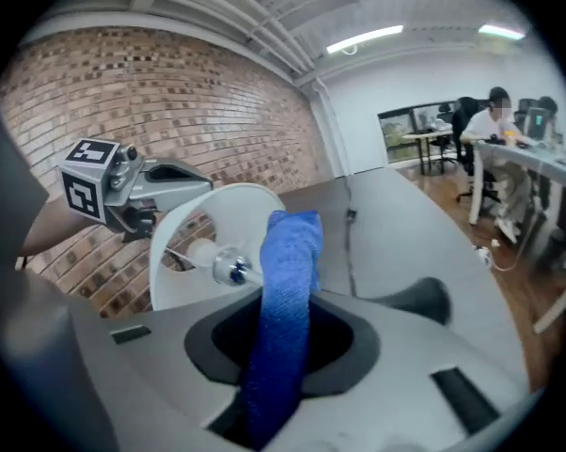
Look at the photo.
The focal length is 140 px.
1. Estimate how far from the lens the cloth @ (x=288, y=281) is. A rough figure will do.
9 centimeters
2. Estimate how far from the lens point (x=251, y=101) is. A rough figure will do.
105 centimeters
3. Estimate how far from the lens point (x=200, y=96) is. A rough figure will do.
64 centimeters
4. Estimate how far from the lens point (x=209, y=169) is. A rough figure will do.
72 centimeters
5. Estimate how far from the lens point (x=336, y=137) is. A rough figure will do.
279 centimeters
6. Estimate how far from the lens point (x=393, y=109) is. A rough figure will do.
204 centimeters
